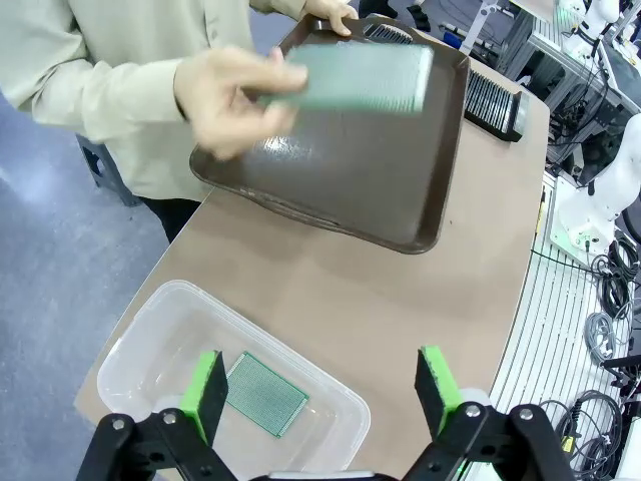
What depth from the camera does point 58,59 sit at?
1.098 feet

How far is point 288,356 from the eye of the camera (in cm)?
43.3

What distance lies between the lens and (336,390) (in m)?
0.427

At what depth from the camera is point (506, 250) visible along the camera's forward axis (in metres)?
0.651

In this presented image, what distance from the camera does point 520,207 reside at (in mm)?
696

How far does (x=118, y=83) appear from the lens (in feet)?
1.029

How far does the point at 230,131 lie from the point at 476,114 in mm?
681

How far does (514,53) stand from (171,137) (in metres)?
2.170

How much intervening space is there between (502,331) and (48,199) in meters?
1.975

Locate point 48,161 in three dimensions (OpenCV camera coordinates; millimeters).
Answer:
(-1495, -454, 1547)

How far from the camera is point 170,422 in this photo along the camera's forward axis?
0.295 ft

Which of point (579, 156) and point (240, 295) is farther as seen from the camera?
point (579, 156)

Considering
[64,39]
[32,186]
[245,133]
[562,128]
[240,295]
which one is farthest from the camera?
[562,128]

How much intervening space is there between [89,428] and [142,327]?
1.166 metres

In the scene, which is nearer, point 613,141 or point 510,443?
point 510,443

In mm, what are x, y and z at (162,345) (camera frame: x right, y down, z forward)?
(-243, 154, 505)

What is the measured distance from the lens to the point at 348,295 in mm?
576

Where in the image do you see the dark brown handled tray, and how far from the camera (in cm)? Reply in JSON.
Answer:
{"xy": [341, 180], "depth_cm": 44.7}
